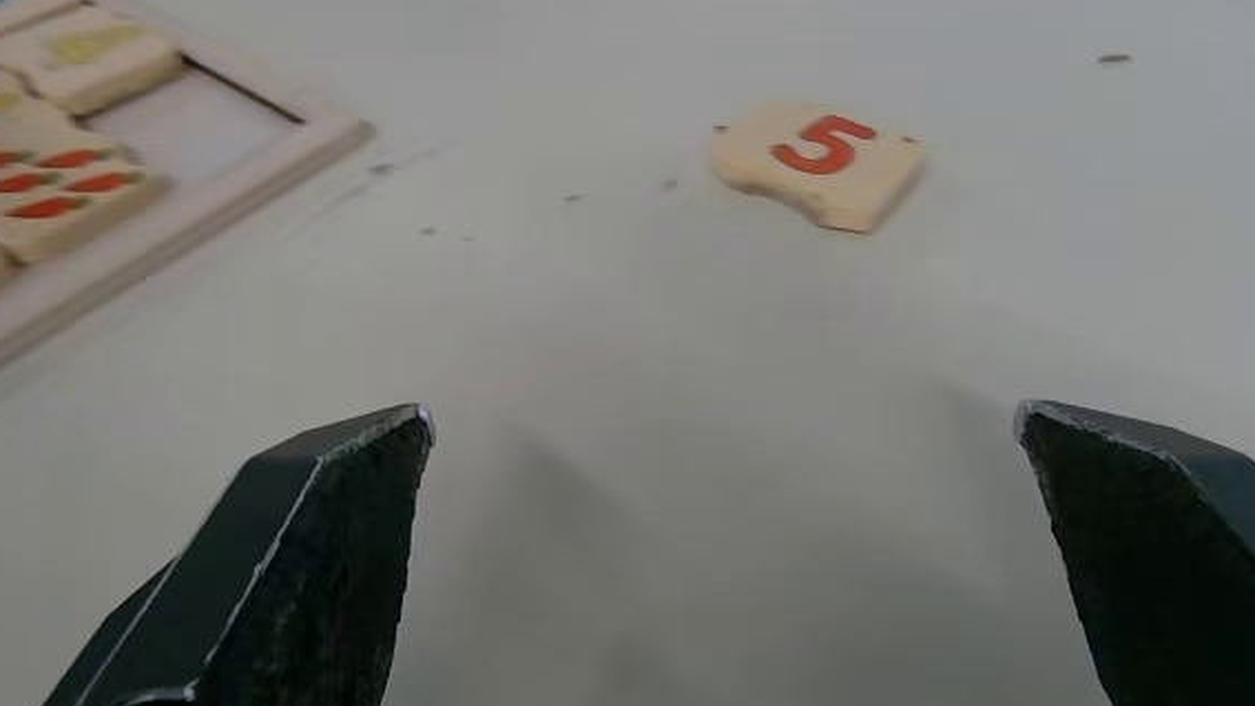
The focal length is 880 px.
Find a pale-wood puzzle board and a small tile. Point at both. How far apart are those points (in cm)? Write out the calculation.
Pale-wood puzzle board: pixel (58, 71), depth ≈ 18.3 cm
Small tile: pixel (806, 156), depth ≈ 16.6 cm
Offset across the image ≈ 15.7 cm
Depth offset = 18.3 − 16.6 = 1.7 cm
Total distance = √(offset across the image² + depth offset²) = √(15.7² + 1.7²) = 15.8 cm
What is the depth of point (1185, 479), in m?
0.072
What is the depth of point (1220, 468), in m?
0.073
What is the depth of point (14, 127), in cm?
17.1
